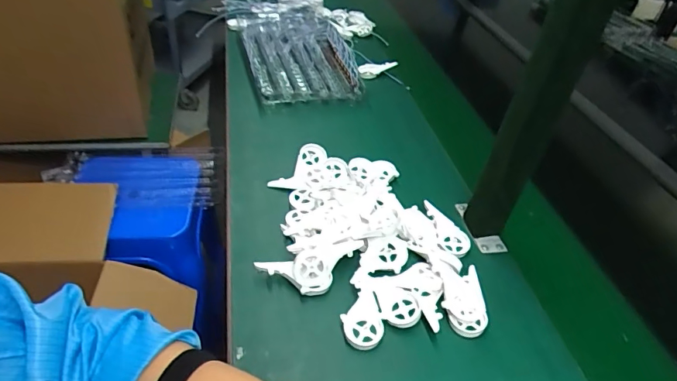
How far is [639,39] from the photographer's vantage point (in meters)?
1.313

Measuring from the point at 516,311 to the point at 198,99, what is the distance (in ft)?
5.722

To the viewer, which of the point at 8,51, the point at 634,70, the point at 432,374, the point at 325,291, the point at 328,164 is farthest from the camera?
the point at 634,70

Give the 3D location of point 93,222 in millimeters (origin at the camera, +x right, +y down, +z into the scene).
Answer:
(-537, 70, 973)

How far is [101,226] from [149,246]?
129 mm

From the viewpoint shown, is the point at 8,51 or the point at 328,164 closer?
the point at 328,164

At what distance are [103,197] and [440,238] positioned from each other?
2.423 feet

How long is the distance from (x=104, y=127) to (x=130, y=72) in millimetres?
162

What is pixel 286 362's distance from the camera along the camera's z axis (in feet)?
1.564

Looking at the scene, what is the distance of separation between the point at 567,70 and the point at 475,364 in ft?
1.120

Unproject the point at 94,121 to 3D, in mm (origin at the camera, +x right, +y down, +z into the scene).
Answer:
(-579, -162, 1052)

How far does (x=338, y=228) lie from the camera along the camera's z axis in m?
0.591

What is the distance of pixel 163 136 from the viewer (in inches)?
50.33

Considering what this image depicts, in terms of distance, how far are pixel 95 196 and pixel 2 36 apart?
36.0 cm

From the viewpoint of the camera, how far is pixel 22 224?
952 mm

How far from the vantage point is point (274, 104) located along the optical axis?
83.2cm

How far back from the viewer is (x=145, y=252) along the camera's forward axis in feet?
3.095

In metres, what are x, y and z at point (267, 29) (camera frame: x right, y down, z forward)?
(-0.168, -0.381, 1.054)

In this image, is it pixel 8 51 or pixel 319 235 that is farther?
pixel 8 51

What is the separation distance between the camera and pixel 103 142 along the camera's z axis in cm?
108.7

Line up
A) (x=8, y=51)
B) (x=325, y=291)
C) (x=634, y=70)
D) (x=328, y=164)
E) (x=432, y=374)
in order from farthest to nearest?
(x=634, y=70) → (x=8, y=51) → (x=328, y=164) → (x=325, y=291) → (x=432, y=374)

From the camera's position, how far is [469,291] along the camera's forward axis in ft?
1.823

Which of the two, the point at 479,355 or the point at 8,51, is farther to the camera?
the point at 8,51
